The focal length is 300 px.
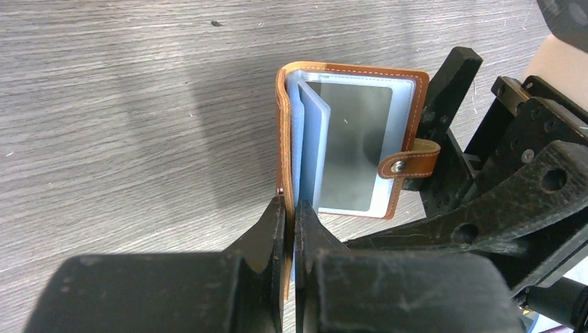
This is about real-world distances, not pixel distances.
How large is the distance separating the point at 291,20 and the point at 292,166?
13.8cm

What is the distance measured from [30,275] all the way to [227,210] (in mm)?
113

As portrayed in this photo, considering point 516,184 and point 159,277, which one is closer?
point 159,277

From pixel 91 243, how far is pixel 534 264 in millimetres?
216

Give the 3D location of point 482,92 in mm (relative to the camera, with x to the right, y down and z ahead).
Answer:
(212, -84, 333)

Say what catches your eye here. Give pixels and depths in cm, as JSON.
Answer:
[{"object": "snap strap", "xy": [410, 163], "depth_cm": 18.5}]

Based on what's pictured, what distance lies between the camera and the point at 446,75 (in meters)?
0.171

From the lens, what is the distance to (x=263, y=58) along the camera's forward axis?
207 mm

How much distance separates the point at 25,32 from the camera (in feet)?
0.483

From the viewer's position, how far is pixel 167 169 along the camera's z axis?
0.620 feet

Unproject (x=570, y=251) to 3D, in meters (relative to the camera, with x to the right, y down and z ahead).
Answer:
(0.091, 0.028, 0.098)

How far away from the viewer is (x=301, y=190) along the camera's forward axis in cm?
13.6

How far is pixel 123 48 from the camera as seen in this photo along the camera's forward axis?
0.167 m

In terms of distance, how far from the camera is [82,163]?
16.7cm

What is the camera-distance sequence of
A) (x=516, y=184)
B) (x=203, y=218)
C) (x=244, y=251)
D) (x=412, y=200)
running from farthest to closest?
(x=412, y=200) > (x=203, y=218) > (x=516, y=184) > (x=244, y=251)

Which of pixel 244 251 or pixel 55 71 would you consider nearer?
pixel 244 251

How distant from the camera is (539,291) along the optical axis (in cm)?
41.9
